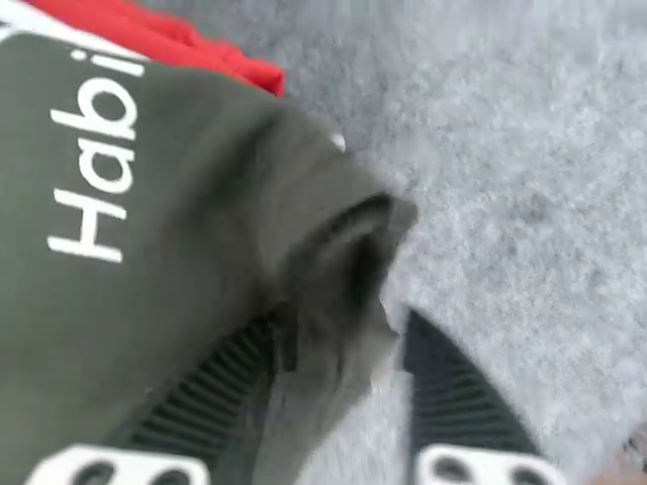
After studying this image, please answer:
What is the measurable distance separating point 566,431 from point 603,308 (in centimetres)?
5.8

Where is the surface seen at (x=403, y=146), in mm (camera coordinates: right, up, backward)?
(28, 39, -184)

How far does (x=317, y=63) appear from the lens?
0.588 ft

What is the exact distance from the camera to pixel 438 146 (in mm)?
184

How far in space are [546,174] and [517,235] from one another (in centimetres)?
2.7

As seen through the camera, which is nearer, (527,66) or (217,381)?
(217,381)

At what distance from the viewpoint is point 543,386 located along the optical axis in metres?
0.199

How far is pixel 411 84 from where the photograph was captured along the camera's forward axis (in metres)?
0.181

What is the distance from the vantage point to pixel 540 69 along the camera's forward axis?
18.2cm

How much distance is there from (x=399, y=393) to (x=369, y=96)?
0.126m

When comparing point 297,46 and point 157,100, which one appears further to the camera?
point 297,46

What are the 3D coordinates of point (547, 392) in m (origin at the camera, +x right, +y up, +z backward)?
(0.093, -0.065, -0.200)

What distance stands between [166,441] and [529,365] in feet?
0.544

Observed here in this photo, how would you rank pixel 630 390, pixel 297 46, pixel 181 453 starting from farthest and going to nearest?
pixel 630 390 → pixel 297 46 → pixel 181 453

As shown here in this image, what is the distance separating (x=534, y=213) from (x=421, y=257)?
0.050m

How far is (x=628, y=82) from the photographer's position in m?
0.182

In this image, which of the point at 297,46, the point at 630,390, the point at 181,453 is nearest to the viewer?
the point at 181,453

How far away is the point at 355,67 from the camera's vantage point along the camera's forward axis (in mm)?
180

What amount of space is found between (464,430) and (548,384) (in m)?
0.138

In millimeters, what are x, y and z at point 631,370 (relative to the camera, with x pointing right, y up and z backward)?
(130, -56, -200)

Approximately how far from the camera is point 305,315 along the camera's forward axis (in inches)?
4.69

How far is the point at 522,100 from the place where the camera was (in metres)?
0.183

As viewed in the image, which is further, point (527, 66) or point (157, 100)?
point (527, 66)
